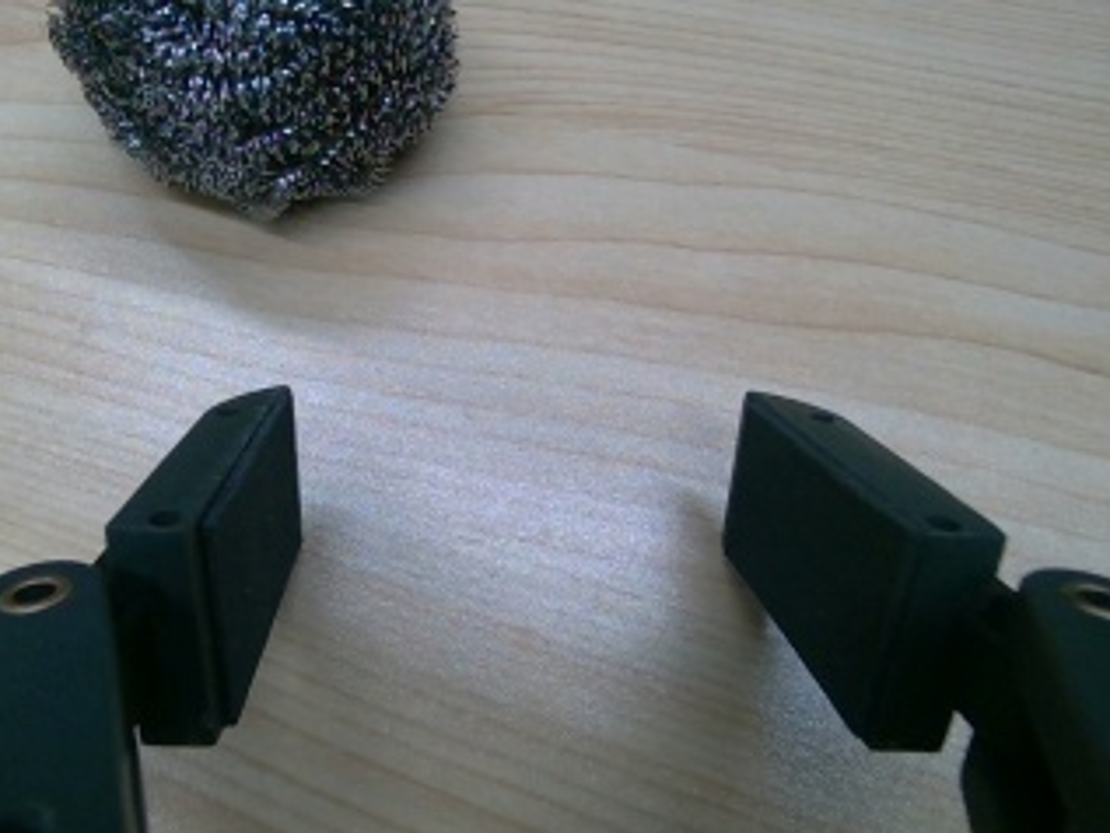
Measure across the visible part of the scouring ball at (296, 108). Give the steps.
True size ≈ 5.8 cm
Edge pixels: (92, 108), (442, 108)
Size in pixels = 442 - 92 = 350 px
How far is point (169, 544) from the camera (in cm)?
6.4
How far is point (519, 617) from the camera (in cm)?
10.4
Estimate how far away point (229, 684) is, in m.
0.069
